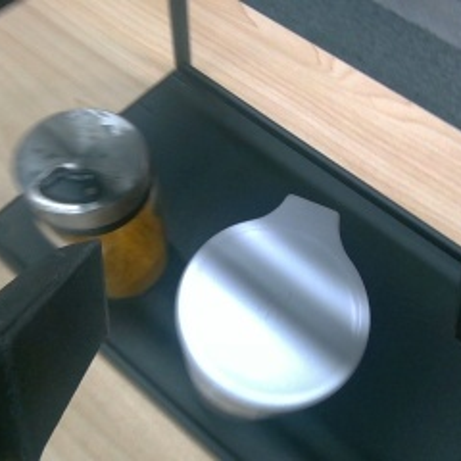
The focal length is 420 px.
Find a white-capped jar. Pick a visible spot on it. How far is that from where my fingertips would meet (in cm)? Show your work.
Where the fingertips would meet: at (278, 255), depth ≈ 11.2 cm
White-capped jar: at (273, 306), depth ≈ 19.4 cm
Forward = object depth − fingertip depth = 19.4 − 11.2 = 8.2 cm
Right of the fingertips ≈ 0.4 cm
Down from the fingertips ≈ 2.9 cm
Distance = √(forward² + right² + down²) = √(8.2² + 0.4² + 2.9²) = 8.7 cm
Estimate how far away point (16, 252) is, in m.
0.35
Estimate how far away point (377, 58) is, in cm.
139.9
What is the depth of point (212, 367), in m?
0.18
